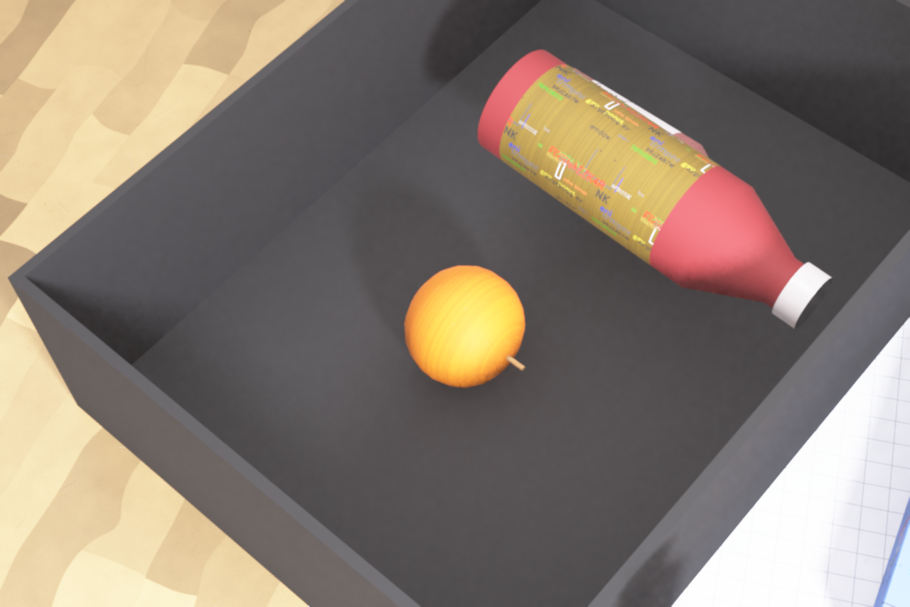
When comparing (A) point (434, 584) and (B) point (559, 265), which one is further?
(B) point (559, 265)

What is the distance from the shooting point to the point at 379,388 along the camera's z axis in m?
0.738

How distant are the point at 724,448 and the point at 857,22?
27.7 centimetres

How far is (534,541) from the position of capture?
688mm

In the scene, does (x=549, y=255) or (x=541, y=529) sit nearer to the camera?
(x=541, y=529)

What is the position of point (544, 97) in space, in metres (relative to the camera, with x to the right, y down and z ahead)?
(0.045, -0.103, 0.711)

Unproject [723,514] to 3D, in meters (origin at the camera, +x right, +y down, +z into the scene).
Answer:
(0.120, 0.094, 0.639)

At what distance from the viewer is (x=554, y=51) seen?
0.859m

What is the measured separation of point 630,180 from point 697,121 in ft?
0.501

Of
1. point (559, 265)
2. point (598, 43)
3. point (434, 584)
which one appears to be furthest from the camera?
point (598, 43)

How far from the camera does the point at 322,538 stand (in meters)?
0.567

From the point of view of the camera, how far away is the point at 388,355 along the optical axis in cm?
74.8

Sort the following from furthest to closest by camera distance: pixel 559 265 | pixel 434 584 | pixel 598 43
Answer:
pixel 598 43, pixel 559 265, pixel 434 584

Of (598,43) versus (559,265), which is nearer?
(559,265)

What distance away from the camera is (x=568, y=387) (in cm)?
73.4

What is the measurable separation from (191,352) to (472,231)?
16.7 cm

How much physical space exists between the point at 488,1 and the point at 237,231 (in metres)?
0.206

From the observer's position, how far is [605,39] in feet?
2.829

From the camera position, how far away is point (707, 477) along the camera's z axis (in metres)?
0.575

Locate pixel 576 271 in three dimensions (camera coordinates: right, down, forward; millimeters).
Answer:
(66, -18, 772)

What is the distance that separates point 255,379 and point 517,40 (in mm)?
273

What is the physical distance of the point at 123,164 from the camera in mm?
829

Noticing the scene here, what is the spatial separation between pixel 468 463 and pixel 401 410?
0.046 m
